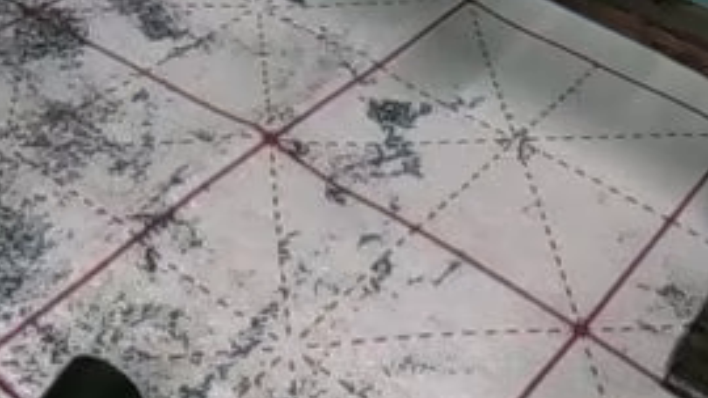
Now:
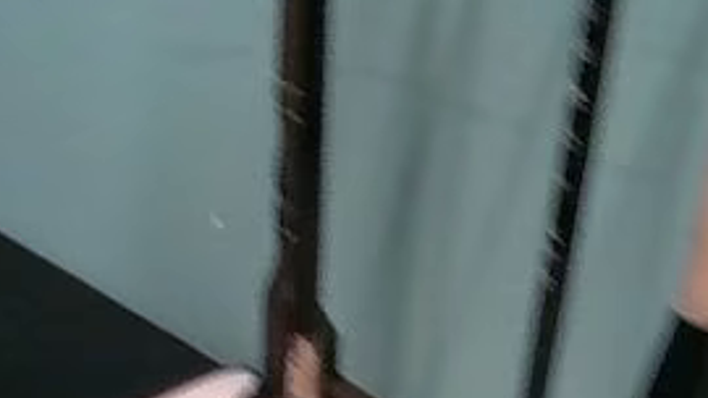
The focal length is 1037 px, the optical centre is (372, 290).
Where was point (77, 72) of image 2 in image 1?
out of view
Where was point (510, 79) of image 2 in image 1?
out of view
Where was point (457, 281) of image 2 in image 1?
out of view
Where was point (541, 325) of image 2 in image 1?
out of view
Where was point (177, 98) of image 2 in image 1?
out of view
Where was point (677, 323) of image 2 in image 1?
out of view
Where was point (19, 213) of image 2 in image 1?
out of view
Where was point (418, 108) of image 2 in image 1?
out of view
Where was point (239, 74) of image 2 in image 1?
out of view
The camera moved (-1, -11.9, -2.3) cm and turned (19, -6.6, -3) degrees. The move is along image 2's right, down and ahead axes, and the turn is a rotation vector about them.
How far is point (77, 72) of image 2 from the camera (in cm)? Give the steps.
In image 1: out of view, so can't triangulate
Depth by eye ≈ 55.1 cm
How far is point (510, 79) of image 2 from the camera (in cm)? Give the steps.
In image 1: out of view, so can't triangulate
Depth by eye ≈ 37.1 cm
